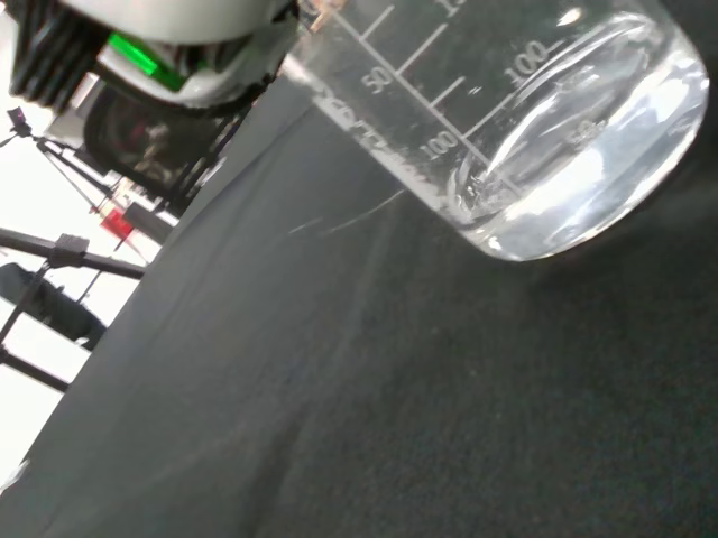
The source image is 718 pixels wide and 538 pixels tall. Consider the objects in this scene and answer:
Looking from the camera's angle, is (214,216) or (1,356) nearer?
(214,216)

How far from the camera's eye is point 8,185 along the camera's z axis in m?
4.16

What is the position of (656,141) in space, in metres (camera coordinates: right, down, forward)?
(0.055, -0.024, 0.129)

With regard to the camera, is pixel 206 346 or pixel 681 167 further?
pixel 206 346

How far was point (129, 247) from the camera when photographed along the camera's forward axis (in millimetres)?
4763

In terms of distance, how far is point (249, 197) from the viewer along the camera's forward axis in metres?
0.50

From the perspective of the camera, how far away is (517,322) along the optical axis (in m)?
0.14

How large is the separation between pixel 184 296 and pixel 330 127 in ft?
0.49

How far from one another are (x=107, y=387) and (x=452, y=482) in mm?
395

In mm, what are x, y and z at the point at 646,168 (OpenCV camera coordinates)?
(54, -19, 131)

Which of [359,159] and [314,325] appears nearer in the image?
[314,325]

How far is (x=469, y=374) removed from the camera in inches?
5.76

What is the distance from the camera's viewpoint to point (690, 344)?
0.11m

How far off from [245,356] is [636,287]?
7.23 inches

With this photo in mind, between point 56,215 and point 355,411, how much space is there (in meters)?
4.78

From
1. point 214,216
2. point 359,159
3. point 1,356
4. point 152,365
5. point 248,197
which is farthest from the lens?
point 1,356

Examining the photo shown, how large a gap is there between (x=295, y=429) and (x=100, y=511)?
15.2cm

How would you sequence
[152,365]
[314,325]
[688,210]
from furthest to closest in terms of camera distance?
1. [152,365]
2. [314,325]
3. [688,210]

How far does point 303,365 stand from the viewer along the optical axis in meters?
0.22

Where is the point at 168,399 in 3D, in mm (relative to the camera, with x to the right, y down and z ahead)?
(-92, 62, 327)

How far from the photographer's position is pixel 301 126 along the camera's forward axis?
527 millimetres

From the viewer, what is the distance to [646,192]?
0.13m

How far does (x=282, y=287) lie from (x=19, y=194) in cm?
447.8
